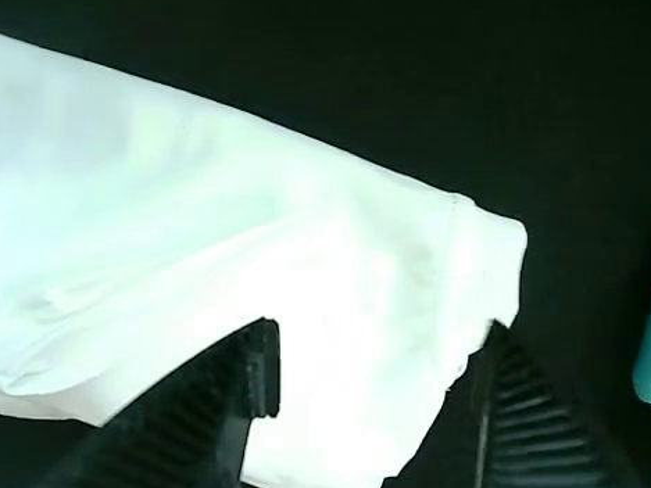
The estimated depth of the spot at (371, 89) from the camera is 216 millimeters.
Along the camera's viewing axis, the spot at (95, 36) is 207 millimeters out.
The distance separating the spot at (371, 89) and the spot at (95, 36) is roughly 94 millimeters.
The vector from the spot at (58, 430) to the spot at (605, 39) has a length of 237 millimeters.
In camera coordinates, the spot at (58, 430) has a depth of 228 millimeters.
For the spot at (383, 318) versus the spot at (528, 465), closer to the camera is the spot at (528, 465).
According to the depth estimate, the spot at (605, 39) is 218 millimeters from the camera.
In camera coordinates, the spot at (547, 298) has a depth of 231 millimeters.
